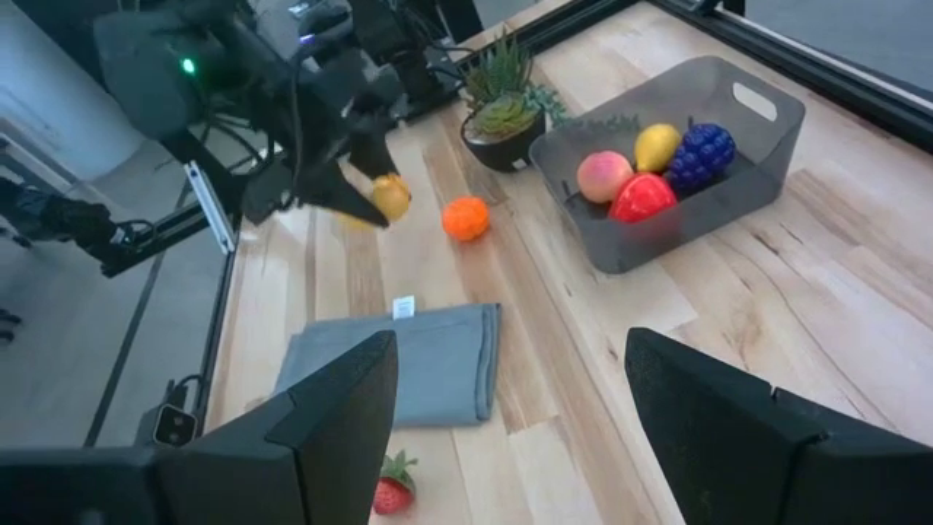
Give the coordinates of the lemon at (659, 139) relative to where the fingertips meet when the gripper is closed, in inches, camera axes x right, y down, z forward.
Answer: 6.8, -5.5, 13.5
